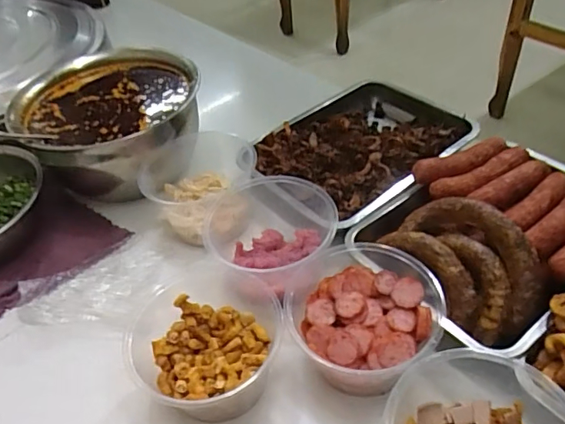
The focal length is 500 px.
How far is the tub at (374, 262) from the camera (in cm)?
57.8
